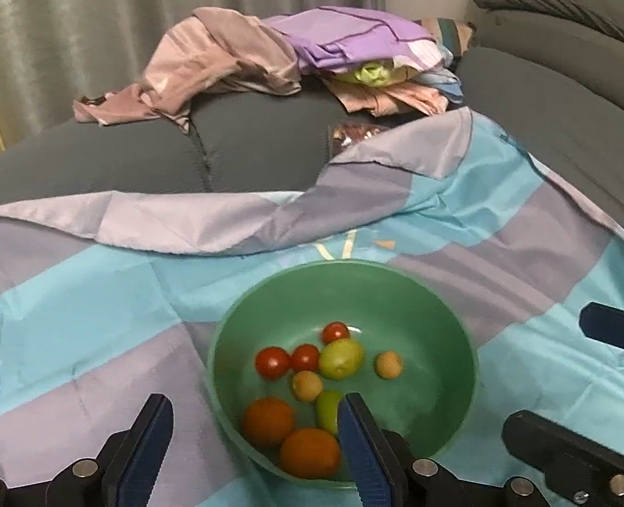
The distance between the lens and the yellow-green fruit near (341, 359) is 0.294 metres.
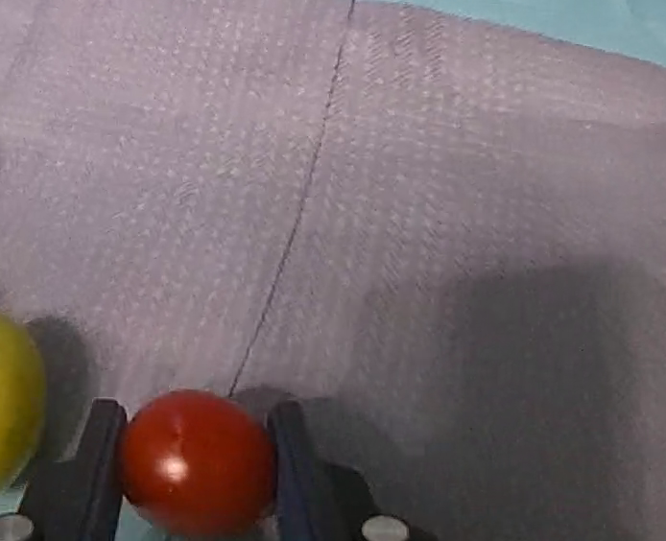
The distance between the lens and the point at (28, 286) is 0.150 metres.
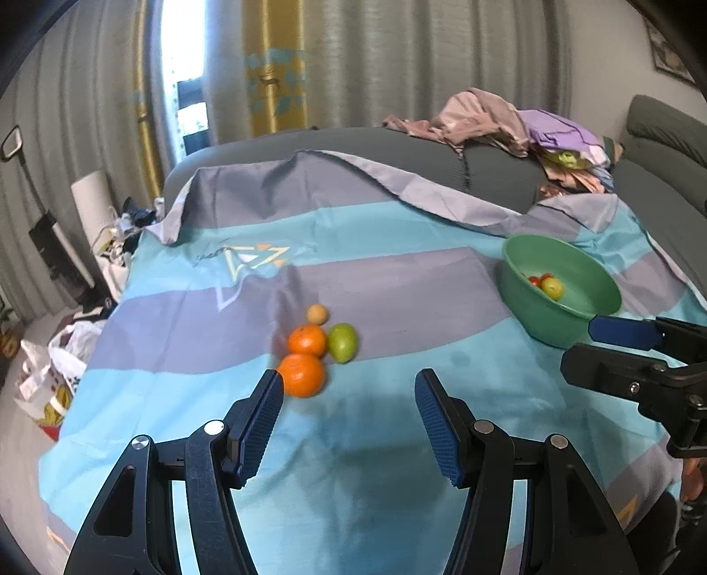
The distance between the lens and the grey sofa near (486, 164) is 0.578 metres.
